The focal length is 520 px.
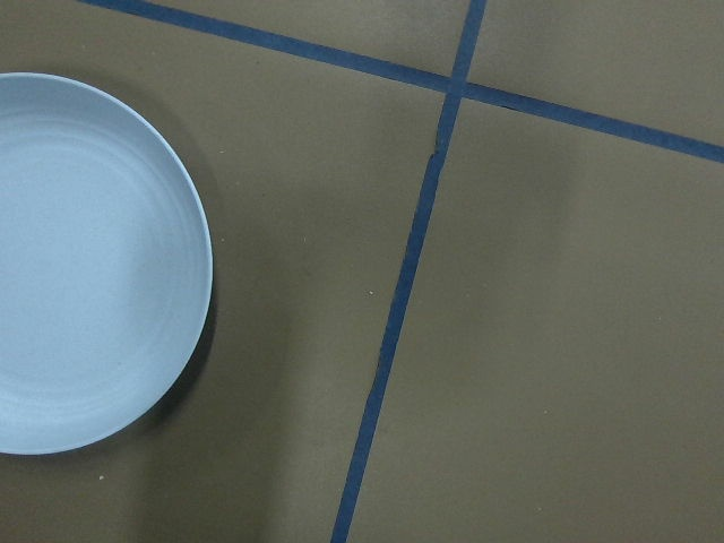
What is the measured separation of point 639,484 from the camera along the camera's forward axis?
340 mm

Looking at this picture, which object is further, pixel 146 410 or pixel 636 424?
pixel 636 424

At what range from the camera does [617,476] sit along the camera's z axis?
34.0 centimetres

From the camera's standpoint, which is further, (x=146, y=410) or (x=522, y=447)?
(x=522, y=447)

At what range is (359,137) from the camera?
1.089 feet

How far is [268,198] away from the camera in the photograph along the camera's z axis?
1.094 feet

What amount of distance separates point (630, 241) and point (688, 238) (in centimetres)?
3.7

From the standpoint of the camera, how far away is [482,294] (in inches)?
13.21

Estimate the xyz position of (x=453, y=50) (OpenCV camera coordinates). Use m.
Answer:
(0.057, -0.139, 0.330)

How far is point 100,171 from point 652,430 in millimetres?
389

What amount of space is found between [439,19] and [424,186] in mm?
105

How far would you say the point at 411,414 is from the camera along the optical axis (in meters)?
0.338

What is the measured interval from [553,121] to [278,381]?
0.792ft

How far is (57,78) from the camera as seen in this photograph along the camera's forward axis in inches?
12.02

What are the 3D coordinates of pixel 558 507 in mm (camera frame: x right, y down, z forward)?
(127, 155, 340)

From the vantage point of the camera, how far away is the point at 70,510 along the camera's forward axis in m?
0.341

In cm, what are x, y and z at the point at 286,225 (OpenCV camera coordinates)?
(-4.9, -2.8, 33.4)

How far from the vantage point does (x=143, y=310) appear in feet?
1.082

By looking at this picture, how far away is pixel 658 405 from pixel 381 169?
0.772 ft

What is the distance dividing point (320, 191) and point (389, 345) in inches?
4.26
